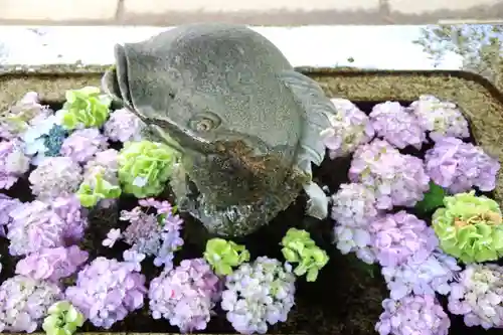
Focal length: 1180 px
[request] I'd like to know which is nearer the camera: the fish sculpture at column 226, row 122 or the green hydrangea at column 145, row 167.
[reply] The fish sculpture.
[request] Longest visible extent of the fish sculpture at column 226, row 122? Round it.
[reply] Maybe 41 cm.
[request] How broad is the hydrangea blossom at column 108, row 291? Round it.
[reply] I'd say 14 cm.
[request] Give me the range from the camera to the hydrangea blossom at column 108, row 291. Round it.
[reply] That's 217 cm.
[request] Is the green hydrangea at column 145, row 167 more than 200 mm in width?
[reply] nope
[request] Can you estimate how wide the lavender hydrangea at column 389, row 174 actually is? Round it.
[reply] Around 16 cm across.
